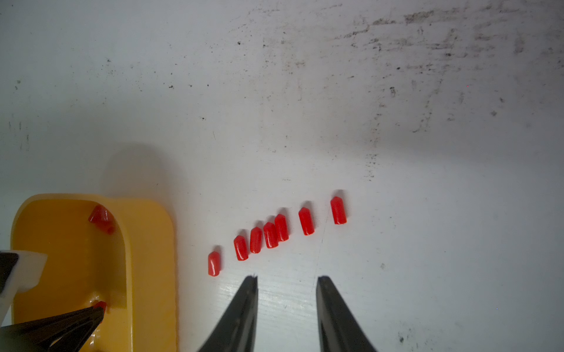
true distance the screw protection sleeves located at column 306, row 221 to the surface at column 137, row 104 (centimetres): 24.6
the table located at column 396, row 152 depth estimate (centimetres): 18.2
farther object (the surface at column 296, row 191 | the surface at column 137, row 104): surface at column 137, row 104
